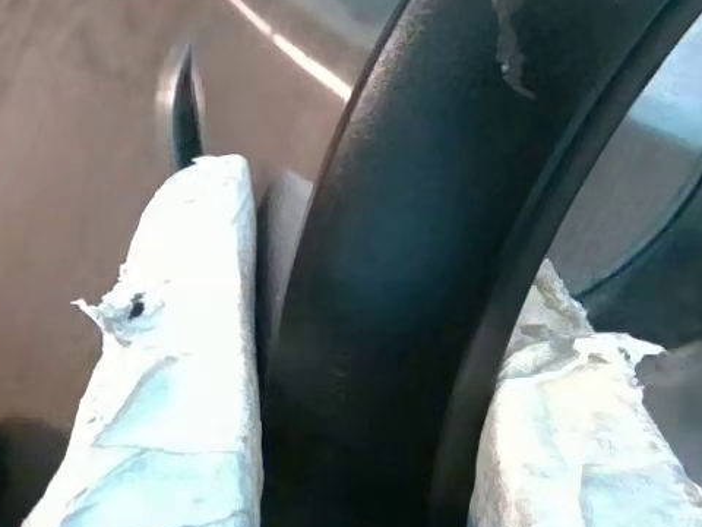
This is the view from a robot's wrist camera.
Question: How far back from the lens is the spot at pixel (15,136)? A rough figure will do.
Answer: 32 inches

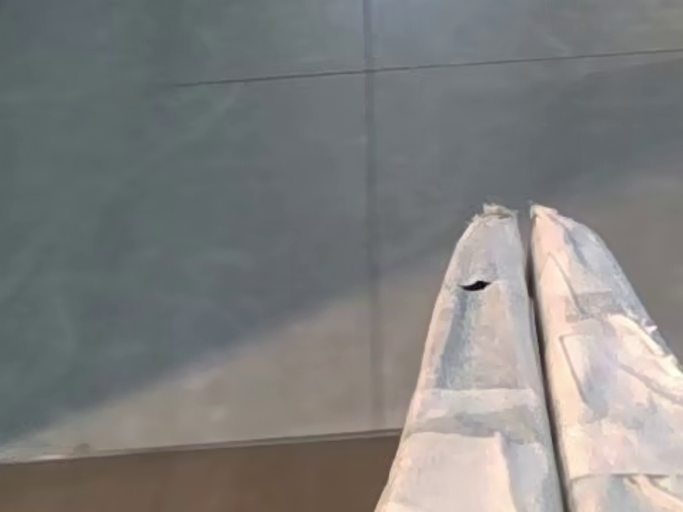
Question: How far back from the lens is the spot at pixel (284,390)? A rough figure will do.
Answer: 37 inches

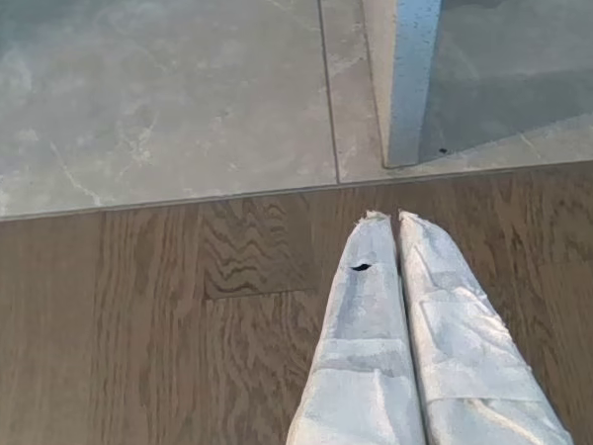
Question: How far back from the lens is the spot at pixel (43,70)? A rough figure will do.
Answer: 37 inches

